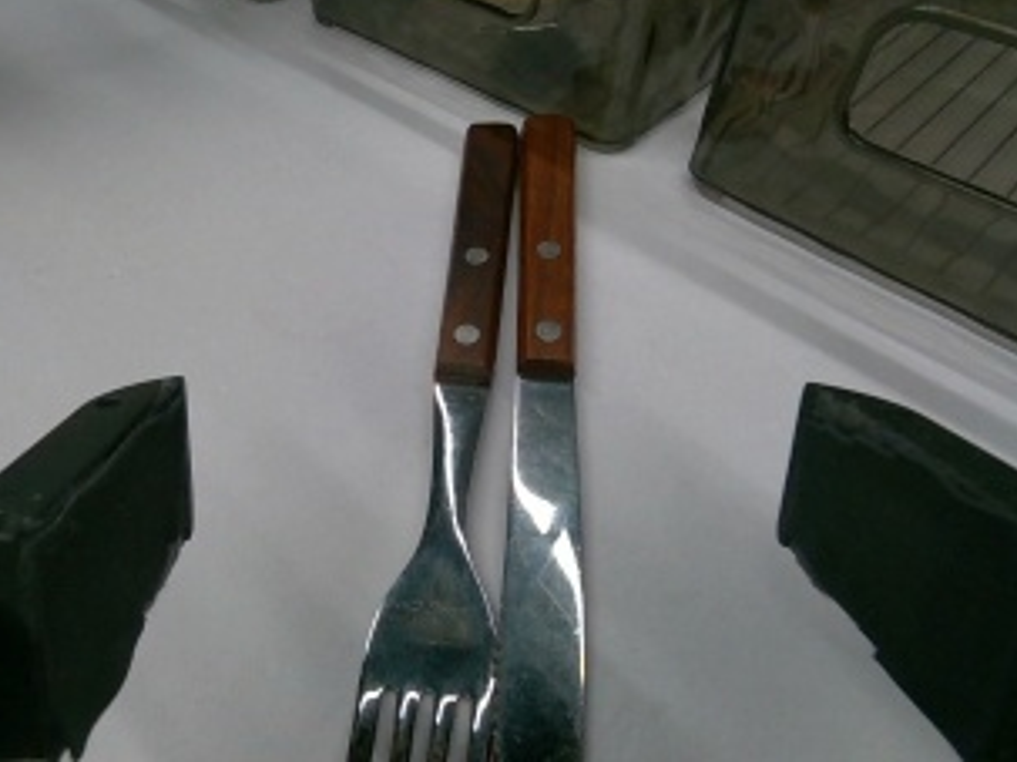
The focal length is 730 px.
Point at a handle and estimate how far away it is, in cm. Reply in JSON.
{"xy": [488, 149], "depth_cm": 21.3}
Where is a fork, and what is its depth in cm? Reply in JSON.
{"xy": [431, 656], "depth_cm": 12.8}
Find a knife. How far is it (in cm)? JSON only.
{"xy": [545, 599], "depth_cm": 13.4}
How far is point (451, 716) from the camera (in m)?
0.12
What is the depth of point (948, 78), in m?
0.24
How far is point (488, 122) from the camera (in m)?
0.22
